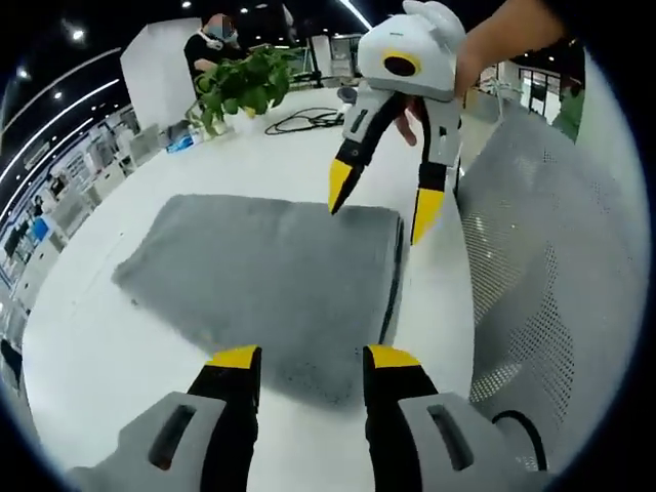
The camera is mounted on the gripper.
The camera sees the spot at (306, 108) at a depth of 76.2 cm.
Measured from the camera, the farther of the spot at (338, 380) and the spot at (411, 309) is the spot at (411, 309).
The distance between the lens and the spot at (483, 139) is 246.3 cm.
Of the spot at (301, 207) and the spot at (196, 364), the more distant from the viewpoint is the spot at (301, 207).
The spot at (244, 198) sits 27.6 cm from the camera.
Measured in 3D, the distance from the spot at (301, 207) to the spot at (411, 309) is 16.4 cm.
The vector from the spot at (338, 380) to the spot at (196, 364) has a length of 12.3 cm.
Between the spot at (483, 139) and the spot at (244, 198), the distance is 393.4 cm.
